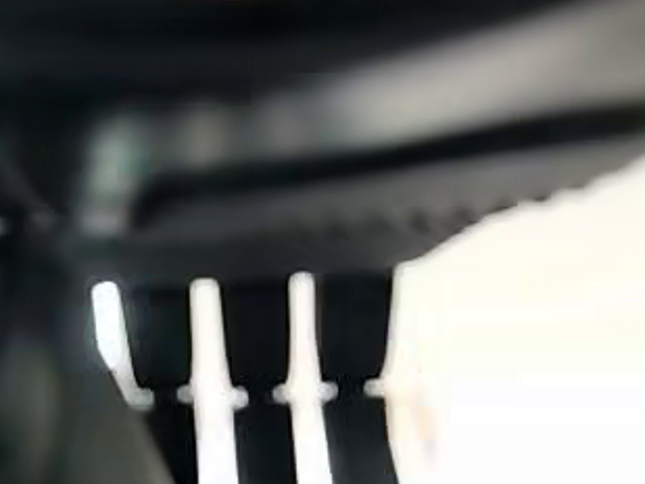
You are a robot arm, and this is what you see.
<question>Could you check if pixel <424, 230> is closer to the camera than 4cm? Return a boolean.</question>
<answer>false</answer>
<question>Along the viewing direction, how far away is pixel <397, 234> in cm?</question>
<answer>7.5</answer>
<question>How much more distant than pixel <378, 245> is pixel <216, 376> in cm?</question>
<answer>6.1</answer>
